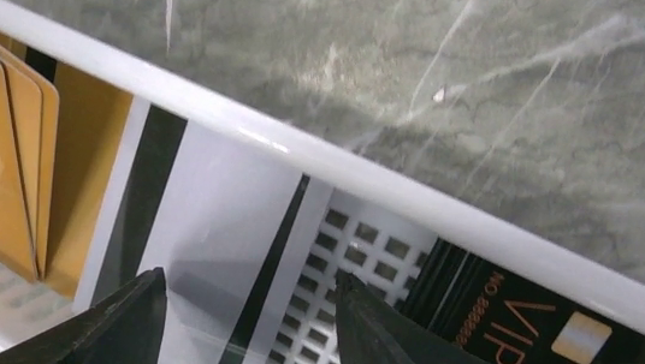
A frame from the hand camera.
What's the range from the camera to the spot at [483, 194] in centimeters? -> The spot at [483, 194] sits about 14.3 centimeters away.
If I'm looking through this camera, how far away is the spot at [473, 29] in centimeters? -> 13.7 centimeters from the camera.
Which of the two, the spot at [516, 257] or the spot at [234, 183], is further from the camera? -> The spot at [234, 183] is farther.
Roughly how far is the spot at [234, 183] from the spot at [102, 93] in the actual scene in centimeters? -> About 4.7 centimeters.
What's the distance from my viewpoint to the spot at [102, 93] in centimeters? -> Roughly 14.5 centimeters from the viewpoint.
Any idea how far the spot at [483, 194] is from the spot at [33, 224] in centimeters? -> Approximately 13.7 centimeters.
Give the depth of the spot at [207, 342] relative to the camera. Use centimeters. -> Its depth is about 15.1 centimeters.
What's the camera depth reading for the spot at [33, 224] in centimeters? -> I'd estimate 15.9 centimeters.
